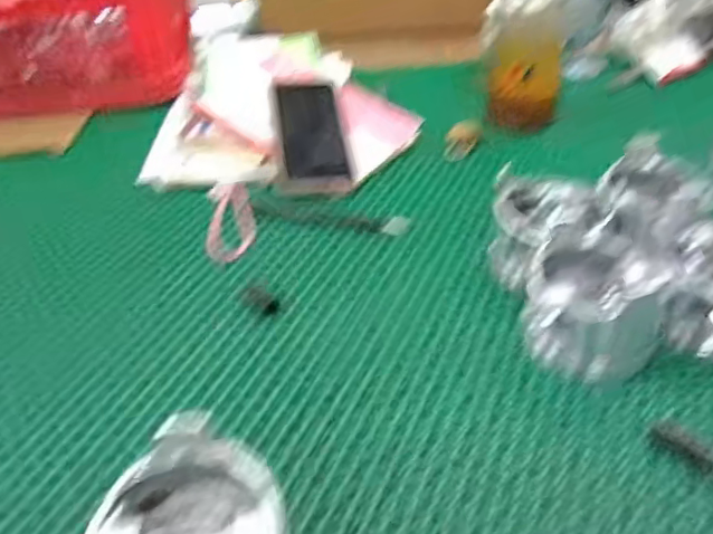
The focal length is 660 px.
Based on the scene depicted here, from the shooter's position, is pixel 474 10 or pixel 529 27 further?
pixel 474 10

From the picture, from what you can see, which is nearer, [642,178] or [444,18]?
[642,178]

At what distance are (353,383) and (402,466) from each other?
0.073 metres

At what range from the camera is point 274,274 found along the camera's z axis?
541mm

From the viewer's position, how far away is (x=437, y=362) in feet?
1.495

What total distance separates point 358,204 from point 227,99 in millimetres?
202

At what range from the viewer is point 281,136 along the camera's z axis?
0.656m

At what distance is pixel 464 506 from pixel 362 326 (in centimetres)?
16.2

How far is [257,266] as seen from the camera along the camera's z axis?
0.551 meters

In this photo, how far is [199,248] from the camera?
579 mm

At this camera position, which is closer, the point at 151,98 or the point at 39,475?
the point at 39,475

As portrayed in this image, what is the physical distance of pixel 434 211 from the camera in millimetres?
602

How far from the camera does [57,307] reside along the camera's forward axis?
1.775 feet

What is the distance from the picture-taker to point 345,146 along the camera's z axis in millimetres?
663

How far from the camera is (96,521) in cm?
31.1

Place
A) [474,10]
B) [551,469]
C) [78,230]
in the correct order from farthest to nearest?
[474,10] → [78,230] → [551,469]

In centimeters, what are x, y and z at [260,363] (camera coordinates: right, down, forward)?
(-6.7, 6.8, 46.3)

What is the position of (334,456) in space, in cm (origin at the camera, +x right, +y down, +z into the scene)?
(-1.3, 11.3, 39.6)

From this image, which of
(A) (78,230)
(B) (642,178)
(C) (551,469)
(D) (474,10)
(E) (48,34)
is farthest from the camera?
(D) (474,10)

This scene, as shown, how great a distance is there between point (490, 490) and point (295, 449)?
0.383 ft

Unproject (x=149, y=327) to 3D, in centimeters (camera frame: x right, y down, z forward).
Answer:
(-15.9, 4.7, 50.8)

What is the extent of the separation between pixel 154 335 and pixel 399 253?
207 mm

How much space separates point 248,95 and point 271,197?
139mm
